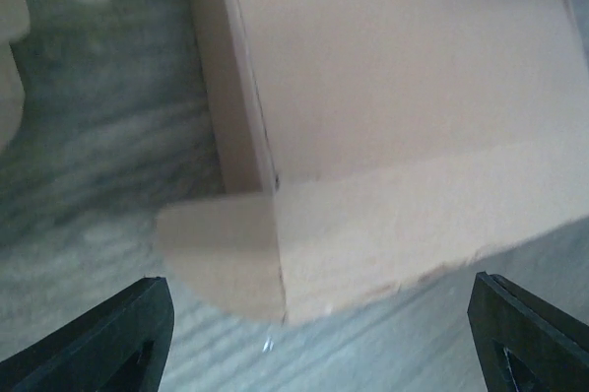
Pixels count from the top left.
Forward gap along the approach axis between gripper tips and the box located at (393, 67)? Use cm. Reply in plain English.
The axial distance from the jaws to the box located at (393, 67) is 12.6 cm.
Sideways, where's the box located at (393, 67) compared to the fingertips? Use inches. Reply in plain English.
The left/right gap between the gripper fingers and the box located at (393, 67) measures 1.5 in right.
